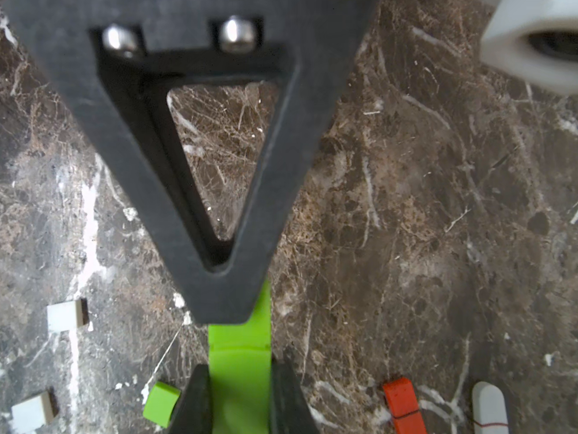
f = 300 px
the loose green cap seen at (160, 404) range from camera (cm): 17
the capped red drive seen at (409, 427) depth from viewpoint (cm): 20
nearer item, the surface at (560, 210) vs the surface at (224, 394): surface at (224, 394)
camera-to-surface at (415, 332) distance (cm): 22
